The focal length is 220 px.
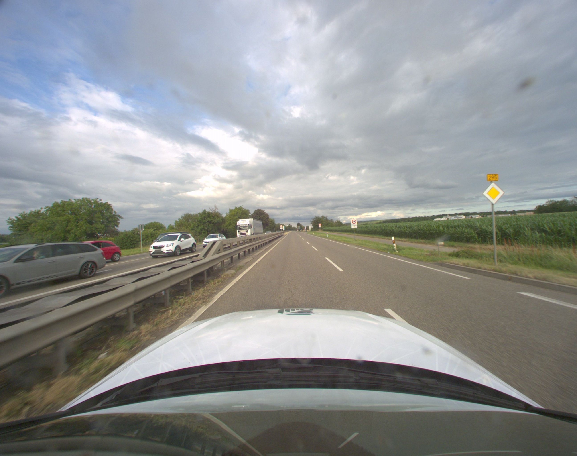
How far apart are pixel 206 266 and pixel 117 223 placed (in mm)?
70131

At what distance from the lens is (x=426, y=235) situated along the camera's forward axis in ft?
79.2

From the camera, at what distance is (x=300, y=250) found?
1565cm

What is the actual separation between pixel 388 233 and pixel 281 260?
2807cm

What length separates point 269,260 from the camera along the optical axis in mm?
10522

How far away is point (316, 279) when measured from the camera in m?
6.61

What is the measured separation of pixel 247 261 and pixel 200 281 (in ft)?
13.4

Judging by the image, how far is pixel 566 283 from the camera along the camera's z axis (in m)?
5.11

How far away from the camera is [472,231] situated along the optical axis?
59.0ft

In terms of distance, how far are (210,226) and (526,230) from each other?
45.2 m

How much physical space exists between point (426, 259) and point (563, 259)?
14.0 feet

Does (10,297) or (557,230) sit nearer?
(10,297)

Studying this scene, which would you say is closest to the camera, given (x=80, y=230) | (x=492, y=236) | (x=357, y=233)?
(x=492, y=236)

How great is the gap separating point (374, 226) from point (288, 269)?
36.9 m

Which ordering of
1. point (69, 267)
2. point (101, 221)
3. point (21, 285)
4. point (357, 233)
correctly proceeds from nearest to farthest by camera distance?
point (21, 285) → point (69, 267) → point (357, 233) → point (101, 221)

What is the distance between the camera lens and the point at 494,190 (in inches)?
306

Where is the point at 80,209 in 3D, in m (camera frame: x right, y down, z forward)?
(-51.43, -4.10, 52.47)

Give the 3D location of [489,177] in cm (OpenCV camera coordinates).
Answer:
(697, -171, 764)

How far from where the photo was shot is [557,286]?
16.8ft

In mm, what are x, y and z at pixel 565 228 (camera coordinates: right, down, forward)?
(17717, 108, 14035)

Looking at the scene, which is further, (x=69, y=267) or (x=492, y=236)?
(x=492, y=236)

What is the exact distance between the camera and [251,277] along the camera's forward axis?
683cm

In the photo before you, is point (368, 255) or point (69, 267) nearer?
point (69, 267)
